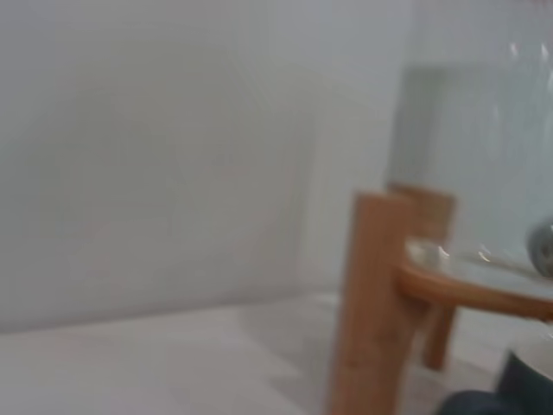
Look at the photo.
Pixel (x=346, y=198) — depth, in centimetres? Approximately 63.2 cm.
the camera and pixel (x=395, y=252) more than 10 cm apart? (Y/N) Y.
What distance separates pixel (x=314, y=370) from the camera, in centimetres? Approximately 42.3 cm.
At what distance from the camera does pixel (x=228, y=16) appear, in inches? Approximately 17.8 in.
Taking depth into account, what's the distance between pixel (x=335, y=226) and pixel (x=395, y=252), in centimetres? Approximately 31.2 cm.
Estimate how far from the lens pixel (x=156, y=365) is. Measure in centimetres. Approximately 38.8 cm.
